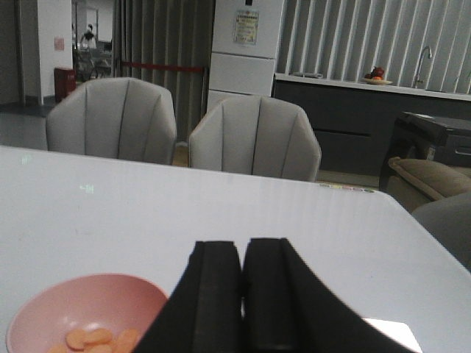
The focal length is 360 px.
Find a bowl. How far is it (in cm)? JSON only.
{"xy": [115, 301], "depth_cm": 38.4}
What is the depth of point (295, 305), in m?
0.085
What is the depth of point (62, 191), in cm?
72.4
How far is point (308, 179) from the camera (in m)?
1.265
